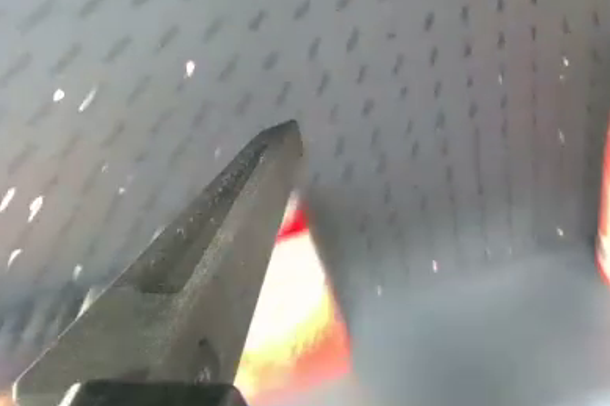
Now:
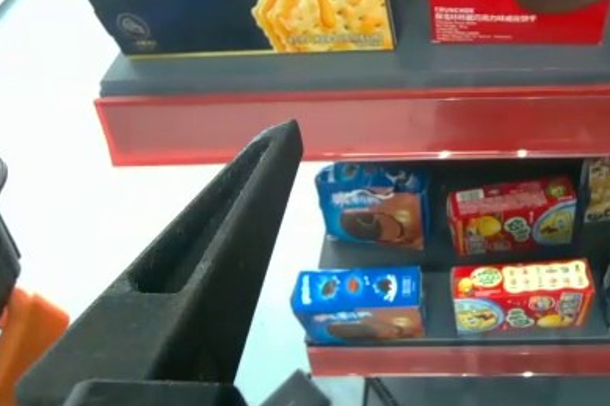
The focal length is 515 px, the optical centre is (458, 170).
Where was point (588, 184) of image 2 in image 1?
out of view
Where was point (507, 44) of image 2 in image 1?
out of view
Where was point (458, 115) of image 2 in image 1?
out of view
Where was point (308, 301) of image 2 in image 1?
out of view
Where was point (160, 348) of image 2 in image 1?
on the gripper
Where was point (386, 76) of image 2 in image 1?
out of view
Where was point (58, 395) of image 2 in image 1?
on the gripper
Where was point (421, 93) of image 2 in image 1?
out of view
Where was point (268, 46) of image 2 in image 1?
out of view
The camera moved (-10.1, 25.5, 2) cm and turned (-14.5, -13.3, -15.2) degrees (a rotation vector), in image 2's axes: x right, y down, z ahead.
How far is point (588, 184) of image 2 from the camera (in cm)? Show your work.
Match in image 1: out of view, so can't triangulate
Depth ≈ 57.9 cm
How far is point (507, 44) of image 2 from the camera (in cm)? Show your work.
Match in image 1: out of view, so can't triangulate
Depth ≈ 28.8 cm
